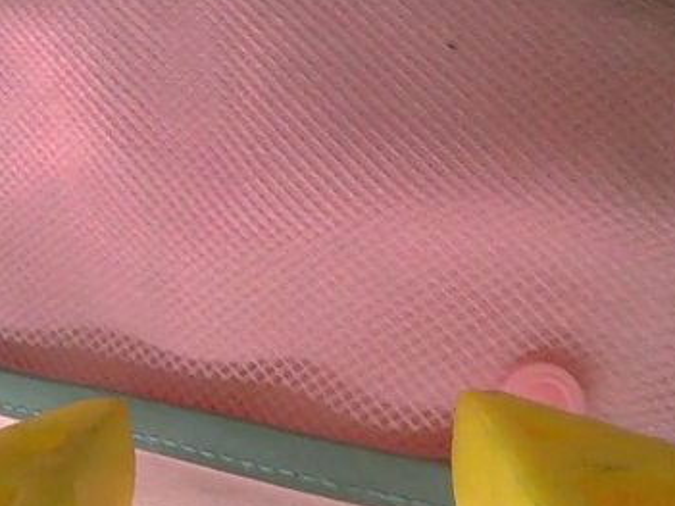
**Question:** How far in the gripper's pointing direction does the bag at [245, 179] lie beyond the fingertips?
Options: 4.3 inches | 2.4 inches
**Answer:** 2.4 inches

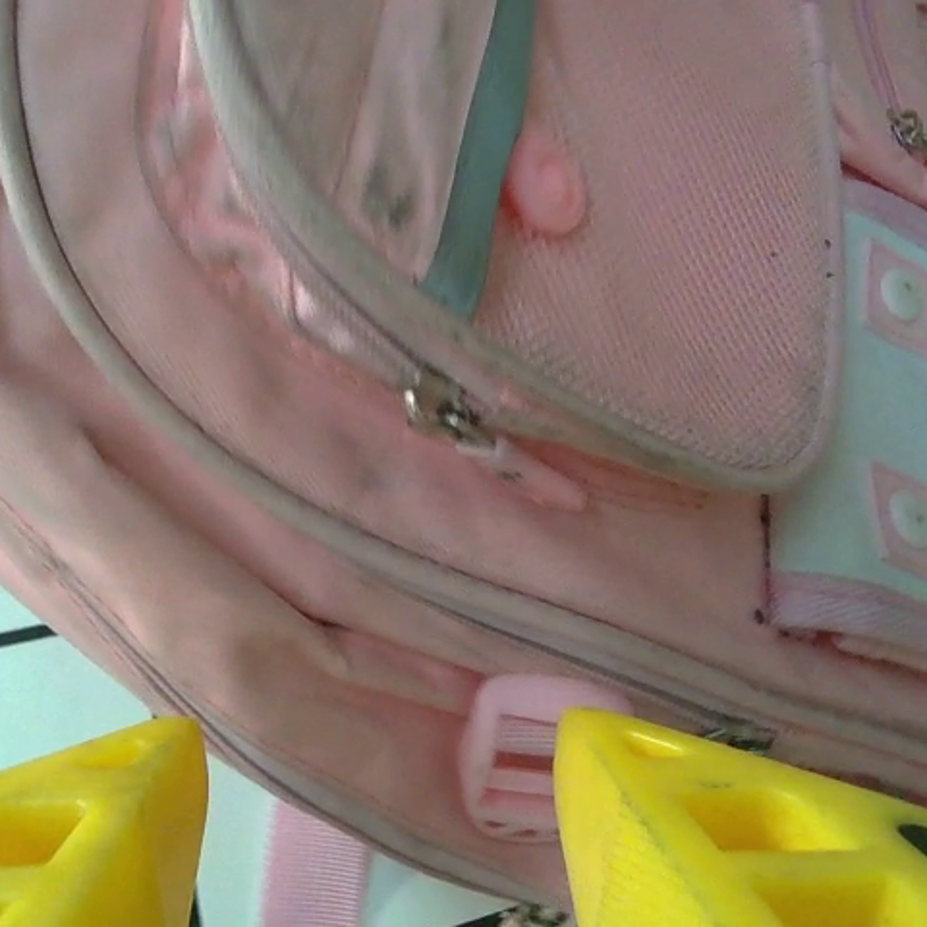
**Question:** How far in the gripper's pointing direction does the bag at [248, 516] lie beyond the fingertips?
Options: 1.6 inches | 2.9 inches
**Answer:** 1.6 inches

